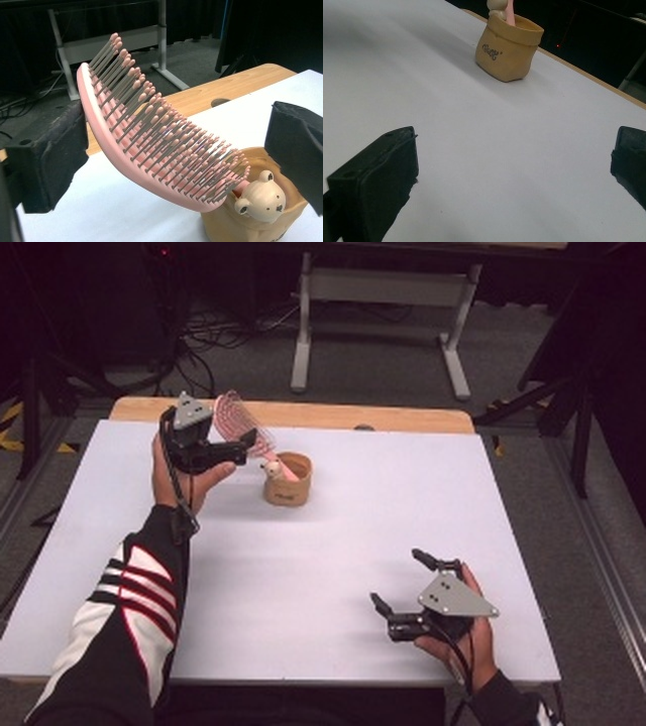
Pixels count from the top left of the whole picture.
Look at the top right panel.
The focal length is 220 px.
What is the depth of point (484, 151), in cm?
19.4
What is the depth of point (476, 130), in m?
0.21
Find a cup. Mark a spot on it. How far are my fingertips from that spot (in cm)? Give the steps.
Where the fingertips would meet: at (513, 133), depth: about 11.2 cm
Cup: at (508, 47), depth: about 28.5 cm
Forward = object depth - fingertip depth = 28.5 - 11.2 = 17.3 cm
Right of the fingertips: about 0.7 cm
Down from the fingertips: about -10.2 cm
Total distance = sqrt(forward^2 + right^2 + down^2) = sqrt(17.3^2 + 0.7^2 + (-10.2)^2) = 20.1 cm
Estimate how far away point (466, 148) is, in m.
0.19
